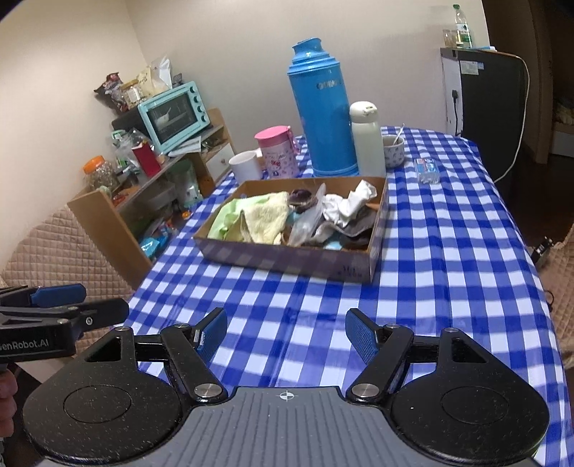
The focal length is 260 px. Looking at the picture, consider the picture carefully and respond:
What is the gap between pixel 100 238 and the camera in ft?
3.071

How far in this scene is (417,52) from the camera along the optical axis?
33.92 inches

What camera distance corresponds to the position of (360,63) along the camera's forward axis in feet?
3.285

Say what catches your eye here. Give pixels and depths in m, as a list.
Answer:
- green cloth (224, 221): 0.509 m
- tissue packet (427, 171): 0.532 m
- yellow cloth (266, 216): 0.486 m
- small bowl (393, 151): 0.591 m
- shallow cardboard tray (287, 259): 0.428 m

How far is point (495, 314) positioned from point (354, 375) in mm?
218

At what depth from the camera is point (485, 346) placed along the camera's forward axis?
257 mm

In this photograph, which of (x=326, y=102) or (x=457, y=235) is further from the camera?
(x=326, y=102)

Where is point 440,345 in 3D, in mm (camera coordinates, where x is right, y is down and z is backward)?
(50, 31, -73)

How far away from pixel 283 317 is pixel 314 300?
53 mm

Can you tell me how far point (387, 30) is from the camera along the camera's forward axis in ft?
2.746

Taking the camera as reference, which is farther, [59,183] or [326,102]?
[59,183]

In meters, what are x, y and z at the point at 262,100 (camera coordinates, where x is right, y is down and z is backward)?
(-0.126, -0.796, -1.285)

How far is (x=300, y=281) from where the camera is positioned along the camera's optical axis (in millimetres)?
434

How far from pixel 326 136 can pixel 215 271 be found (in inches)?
15.41

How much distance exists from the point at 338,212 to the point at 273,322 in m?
0.217

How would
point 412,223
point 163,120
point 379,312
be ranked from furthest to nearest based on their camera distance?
point 163,120 > point 412,223 > point 379,312

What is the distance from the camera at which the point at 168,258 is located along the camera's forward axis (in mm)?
596

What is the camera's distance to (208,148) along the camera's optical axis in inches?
55.92
